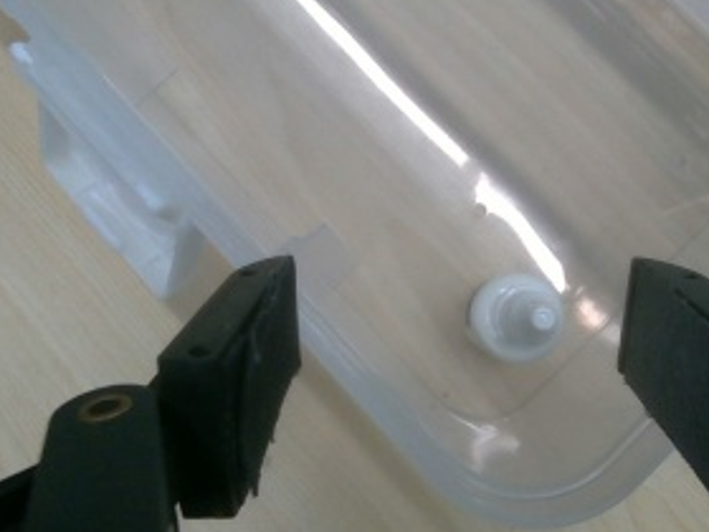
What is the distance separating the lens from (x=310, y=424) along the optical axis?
23.6cm

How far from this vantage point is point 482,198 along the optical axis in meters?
0.236

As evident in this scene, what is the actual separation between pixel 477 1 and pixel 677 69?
0.312ft

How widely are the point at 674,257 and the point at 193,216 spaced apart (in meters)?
0.196

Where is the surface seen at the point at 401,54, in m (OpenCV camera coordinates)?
(0.021, -0.095, 0.245)

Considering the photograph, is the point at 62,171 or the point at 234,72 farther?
the point at 234,72

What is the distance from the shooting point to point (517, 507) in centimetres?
13.5

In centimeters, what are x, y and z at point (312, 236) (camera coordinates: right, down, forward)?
(-1.7, -1.3, 24.2)

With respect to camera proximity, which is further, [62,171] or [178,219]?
[62,171]

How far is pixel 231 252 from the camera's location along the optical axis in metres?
0.146

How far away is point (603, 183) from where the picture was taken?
230 millimetres

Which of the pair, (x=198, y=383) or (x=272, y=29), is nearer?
(x=198, y=383)

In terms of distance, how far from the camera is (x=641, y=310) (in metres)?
0.090

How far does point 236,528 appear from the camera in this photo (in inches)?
9.28

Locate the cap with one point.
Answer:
(517, 317)

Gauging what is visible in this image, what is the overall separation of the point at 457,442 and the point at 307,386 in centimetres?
6.7

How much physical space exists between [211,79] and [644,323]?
22.0 centimetres

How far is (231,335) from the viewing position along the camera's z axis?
0.245 ft
